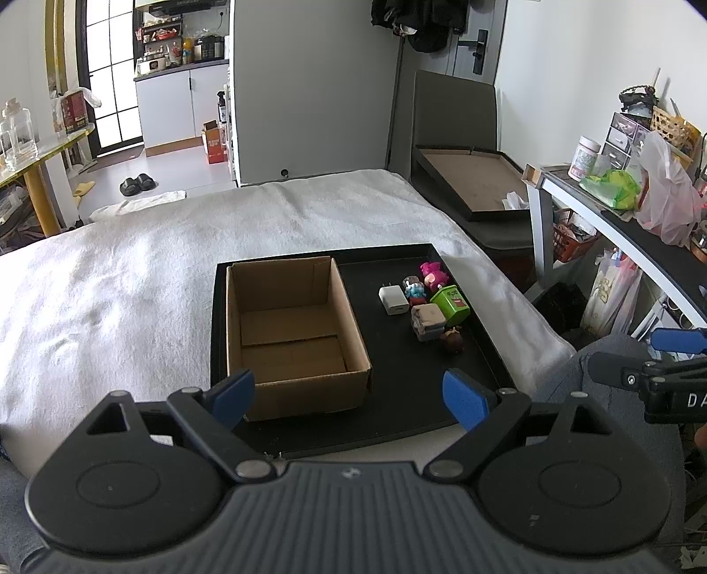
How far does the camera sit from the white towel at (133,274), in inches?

21.4 inches

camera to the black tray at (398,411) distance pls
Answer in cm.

38.6 centimetres

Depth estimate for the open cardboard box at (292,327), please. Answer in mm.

457 millimetres

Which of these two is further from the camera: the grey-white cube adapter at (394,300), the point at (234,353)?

the grey-white cube adapter at (394,300)

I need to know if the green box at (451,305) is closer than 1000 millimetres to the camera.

yep

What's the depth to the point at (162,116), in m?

2.064 metres

